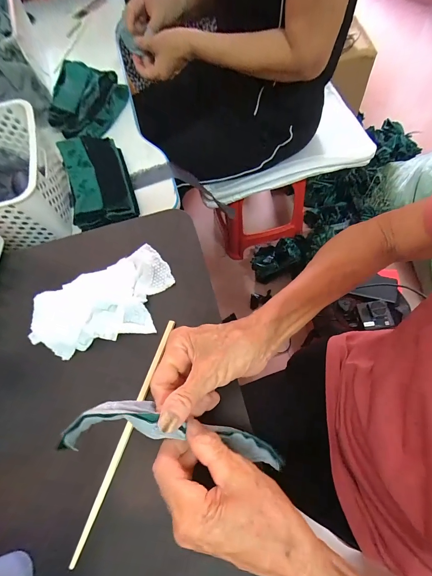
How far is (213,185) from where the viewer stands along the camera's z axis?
798 millimetres

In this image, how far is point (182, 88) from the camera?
69.7 cm

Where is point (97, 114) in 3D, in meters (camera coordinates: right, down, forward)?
(-0.228, -0.341, 0.624)

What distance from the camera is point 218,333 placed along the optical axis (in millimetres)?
230

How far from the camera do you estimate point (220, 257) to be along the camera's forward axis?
51.01 inches

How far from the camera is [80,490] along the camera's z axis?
0.323 m

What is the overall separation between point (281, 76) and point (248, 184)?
261 mm

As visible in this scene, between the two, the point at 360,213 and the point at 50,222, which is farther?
the point at 360,213

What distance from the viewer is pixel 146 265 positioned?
1.154 feet

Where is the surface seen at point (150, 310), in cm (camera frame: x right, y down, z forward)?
(-7.2, 3.0, 33.2)

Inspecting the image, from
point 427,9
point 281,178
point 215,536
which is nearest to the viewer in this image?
point 215,536

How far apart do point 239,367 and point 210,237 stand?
1067mm

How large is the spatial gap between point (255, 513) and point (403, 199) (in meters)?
1.233

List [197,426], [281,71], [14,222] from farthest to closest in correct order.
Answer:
[281,71]
[14,222]
[197,426]

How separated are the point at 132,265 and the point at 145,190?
0.821 feet

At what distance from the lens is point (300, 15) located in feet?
1.703

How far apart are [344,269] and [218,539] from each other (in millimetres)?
263

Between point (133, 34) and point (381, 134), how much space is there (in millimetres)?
1112

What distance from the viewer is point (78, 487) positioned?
324mm

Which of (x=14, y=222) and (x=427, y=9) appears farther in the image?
(x=427, y=9)

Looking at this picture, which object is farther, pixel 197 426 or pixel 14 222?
pixel 14 222

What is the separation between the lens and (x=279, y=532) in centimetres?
15.9

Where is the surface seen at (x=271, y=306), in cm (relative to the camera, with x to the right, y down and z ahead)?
(5.4, 1.9, 25.2)
